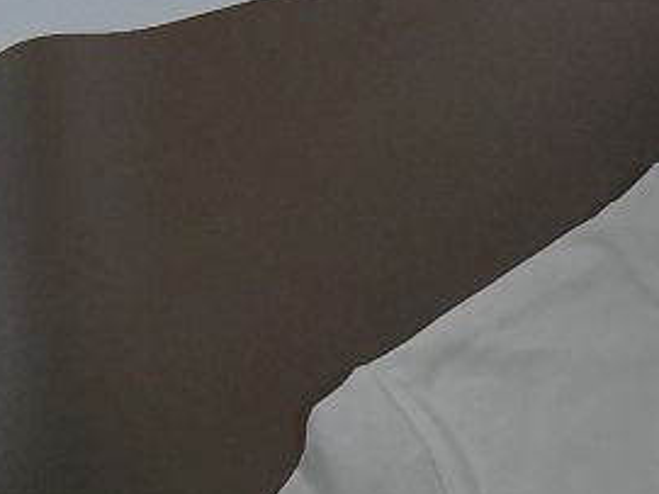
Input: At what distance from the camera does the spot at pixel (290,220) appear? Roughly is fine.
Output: 0.44 m.
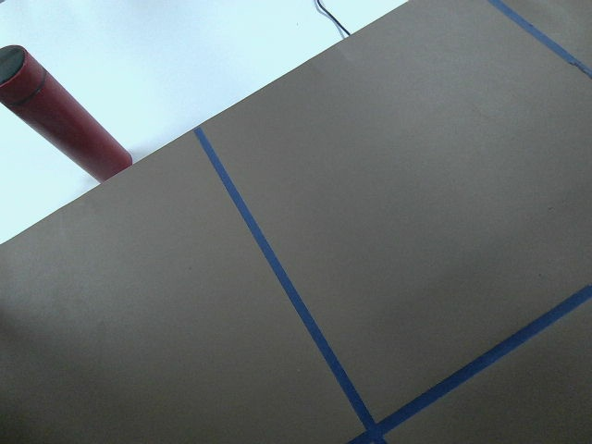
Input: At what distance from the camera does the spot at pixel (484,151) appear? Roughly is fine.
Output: 0.46 m.
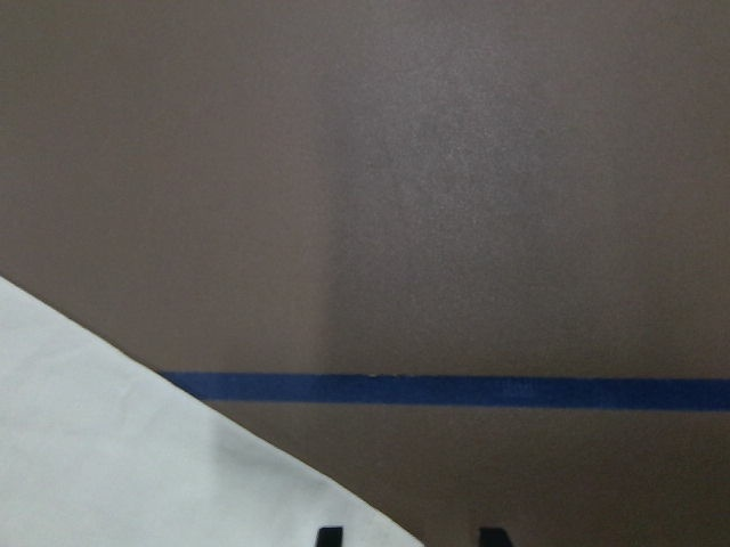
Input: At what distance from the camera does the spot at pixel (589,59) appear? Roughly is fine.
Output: 0.21 m.
